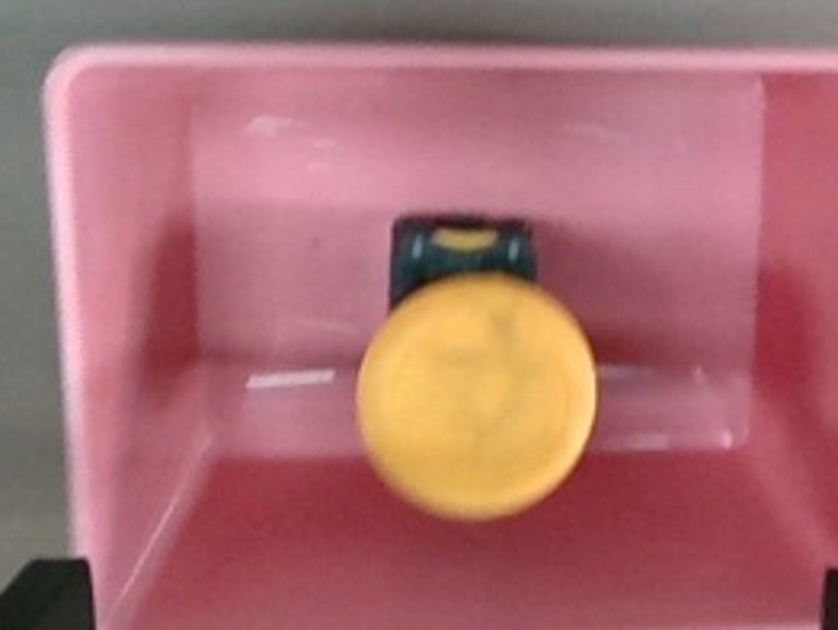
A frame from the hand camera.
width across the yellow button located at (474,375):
3.8 cm
